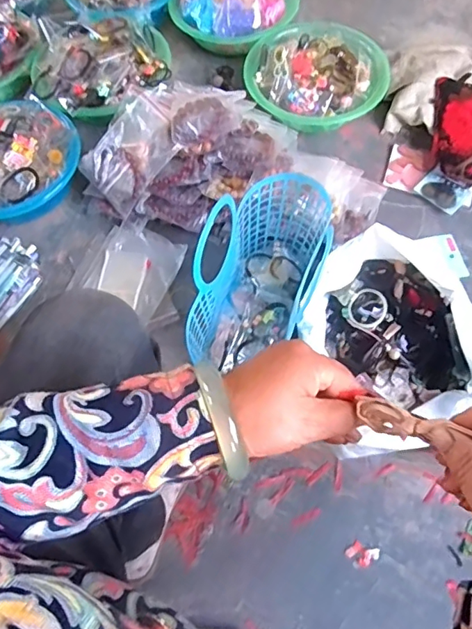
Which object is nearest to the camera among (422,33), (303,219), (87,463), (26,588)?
(26,588)

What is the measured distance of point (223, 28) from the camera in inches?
35.82

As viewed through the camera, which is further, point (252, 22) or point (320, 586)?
point (252, 22)

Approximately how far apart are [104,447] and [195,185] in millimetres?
560

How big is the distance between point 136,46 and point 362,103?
405mm

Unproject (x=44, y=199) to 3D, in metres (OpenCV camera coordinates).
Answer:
(-0.297, -0.179, 0.796)

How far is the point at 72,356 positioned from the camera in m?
0.477

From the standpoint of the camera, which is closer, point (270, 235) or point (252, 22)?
point (270, 235)

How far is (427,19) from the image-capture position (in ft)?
3.358

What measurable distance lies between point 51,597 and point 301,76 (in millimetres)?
834

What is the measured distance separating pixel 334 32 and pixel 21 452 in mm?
918

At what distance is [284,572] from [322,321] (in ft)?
1.339

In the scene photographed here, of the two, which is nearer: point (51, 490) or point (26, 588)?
point (26, 588)

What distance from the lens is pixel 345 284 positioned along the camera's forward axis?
0.681 metres

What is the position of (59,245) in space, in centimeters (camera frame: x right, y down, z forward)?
(-28.4, -11.1, 83.1)

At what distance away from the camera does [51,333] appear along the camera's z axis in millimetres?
471

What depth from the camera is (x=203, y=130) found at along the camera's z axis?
750mm

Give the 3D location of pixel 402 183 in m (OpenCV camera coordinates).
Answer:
(0.276, -0.217, 0.852)

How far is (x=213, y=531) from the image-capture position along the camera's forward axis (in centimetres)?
81.5

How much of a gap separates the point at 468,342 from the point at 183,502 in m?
0.497

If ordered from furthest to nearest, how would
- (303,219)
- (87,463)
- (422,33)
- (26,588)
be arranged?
1. (422,33)
2. (303,219)
3. (87,463)
4. (26,588)

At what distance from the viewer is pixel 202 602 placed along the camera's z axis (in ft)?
2.538

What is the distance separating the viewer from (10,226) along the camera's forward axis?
838 mm
